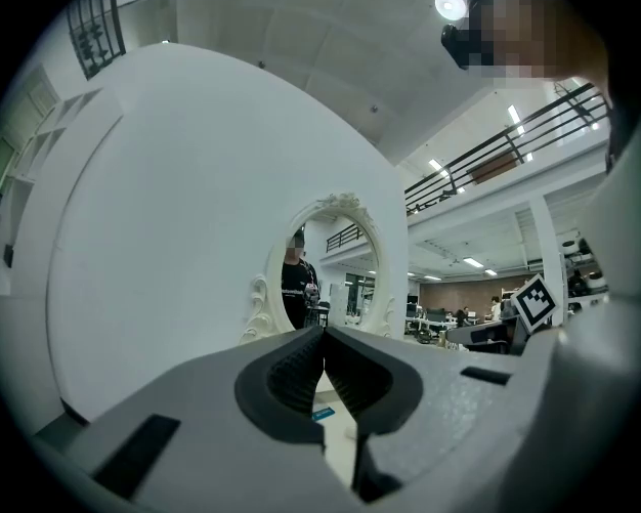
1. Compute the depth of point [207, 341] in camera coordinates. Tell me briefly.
It's about 41.6 centimetres away.
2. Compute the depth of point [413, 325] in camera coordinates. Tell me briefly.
It's about 508.8 centimetres away.
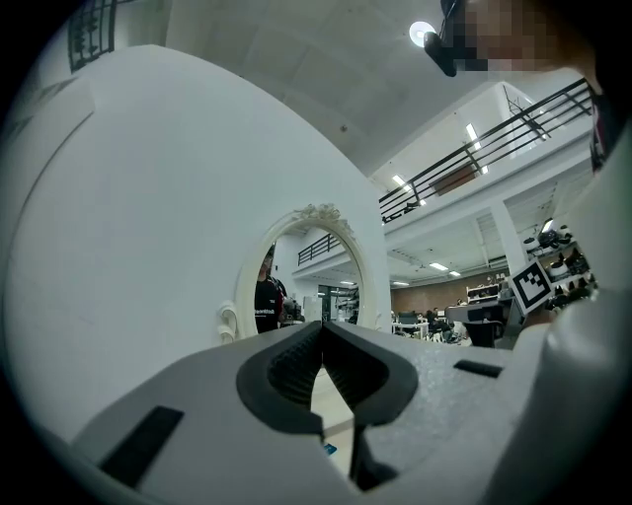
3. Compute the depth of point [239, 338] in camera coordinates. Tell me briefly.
It's about 33.1 centimetres away.
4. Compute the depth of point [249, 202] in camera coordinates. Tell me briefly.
It's about 46.0 centimetres away.
